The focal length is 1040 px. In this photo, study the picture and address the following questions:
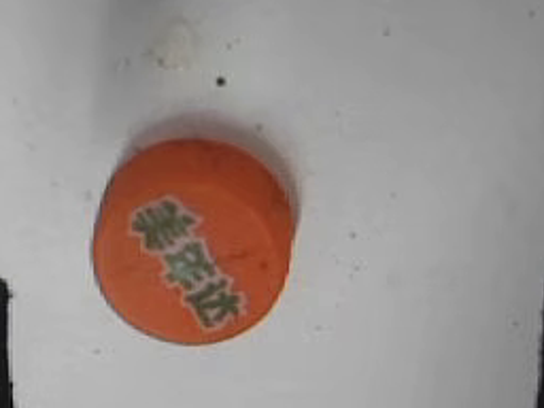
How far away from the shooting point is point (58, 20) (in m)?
0.138

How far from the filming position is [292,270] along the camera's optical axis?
0.154m

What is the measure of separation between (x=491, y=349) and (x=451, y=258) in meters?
0.017

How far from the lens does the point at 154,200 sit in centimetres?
13.9

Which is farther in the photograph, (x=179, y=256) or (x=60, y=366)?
(x=60, y=366)

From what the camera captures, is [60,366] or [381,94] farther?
[60,366]

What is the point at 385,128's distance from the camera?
142 mm

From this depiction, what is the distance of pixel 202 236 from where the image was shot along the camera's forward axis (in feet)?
0.461

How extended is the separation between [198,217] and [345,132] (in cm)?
2.3

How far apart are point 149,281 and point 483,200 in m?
0.048

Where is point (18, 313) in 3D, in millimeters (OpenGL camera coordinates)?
(-39, -17, -161)

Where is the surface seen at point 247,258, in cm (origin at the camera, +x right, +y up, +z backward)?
(-0.3, -0.7, -14.2)

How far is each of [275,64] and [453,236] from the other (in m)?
0.036

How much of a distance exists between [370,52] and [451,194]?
0.024m

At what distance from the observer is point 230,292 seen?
0.144 meters

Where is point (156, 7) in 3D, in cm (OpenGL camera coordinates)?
(-1.5, 2.6, -13.7)

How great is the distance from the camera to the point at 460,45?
13.6 centimetres

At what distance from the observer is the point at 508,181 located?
0.145m

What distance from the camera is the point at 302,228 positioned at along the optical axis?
15.1 centimetres

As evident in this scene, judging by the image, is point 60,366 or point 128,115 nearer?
point 128,115
